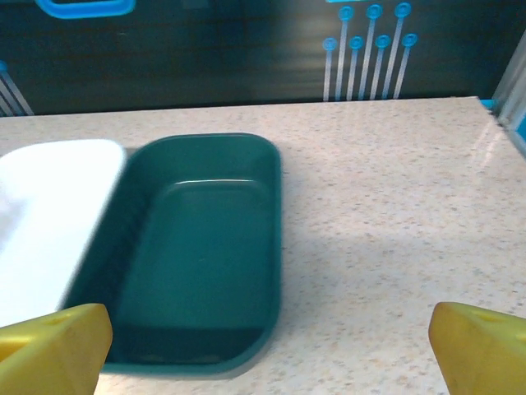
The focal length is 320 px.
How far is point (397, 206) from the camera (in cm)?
35.6
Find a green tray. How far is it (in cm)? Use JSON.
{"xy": [182, 263], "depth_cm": 32.1}
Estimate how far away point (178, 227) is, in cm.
35.2
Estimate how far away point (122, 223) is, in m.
0.316
